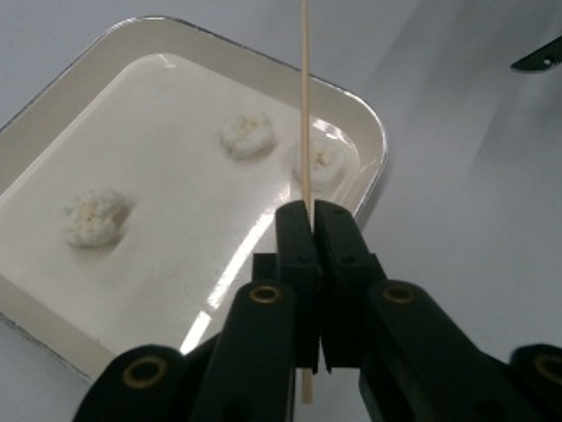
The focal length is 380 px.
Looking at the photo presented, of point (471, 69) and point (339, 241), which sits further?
point (471, 69)

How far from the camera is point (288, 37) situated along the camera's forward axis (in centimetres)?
21.3

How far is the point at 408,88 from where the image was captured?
198mm

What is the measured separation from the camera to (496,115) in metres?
0.19

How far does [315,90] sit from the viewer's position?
0.582ft

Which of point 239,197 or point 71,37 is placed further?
point 71,37

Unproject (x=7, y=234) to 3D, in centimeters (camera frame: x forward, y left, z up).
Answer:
(16.0, 11.7, -1.0)

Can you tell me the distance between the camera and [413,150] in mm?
182

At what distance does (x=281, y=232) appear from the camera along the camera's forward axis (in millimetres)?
89

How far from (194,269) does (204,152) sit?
56 mm

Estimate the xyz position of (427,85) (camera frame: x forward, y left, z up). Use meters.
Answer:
(0.199, -0.076, 0.065)

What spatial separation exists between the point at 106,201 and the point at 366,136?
11.5 cm

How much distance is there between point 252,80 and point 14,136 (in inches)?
4.37

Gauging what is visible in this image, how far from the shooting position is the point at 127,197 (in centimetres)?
16.7

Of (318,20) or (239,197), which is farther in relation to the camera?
(318,20)

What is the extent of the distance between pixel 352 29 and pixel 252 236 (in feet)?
0.45

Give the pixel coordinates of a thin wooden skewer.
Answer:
(304, 106)

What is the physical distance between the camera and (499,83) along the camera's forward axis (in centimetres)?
20.0
